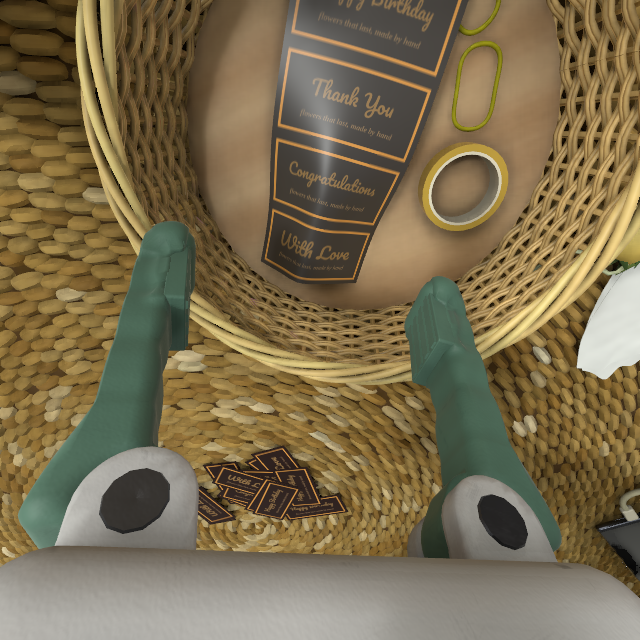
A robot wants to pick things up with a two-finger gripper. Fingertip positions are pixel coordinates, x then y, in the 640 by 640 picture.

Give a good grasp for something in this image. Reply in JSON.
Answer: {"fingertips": [[419, 235], [506, 127]]}

